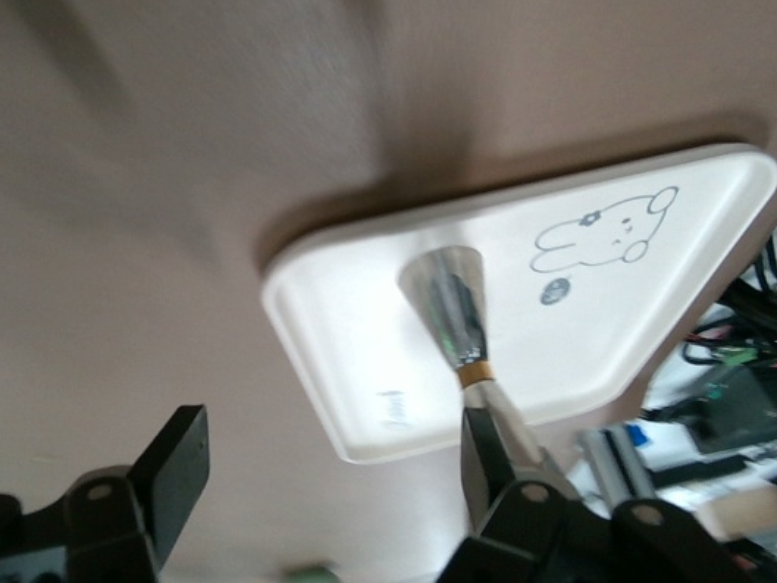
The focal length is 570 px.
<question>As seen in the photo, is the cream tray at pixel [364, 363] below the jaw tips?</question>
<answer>No</answer>
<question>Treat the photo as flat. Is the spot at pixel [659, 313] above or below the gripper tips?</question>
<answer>Above</answer>
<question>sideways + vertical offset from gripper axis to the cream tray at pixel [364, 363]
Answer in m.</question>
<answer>Right: 0.008 m / down: 0.025 m</answer>
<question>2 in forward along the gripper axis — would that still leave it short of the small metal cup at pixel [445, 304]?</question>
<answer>Yes</answer>
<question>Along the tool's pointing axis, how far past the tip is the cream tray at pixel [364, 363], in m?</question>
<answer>Approx. 0.162 m</answer>
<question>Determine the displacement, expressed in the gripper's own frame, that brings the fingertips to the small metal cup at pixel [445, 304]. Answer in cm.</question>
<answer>Right: 4.3 cm / up: 2.6 cm / forward: 8.4 cm</answer>
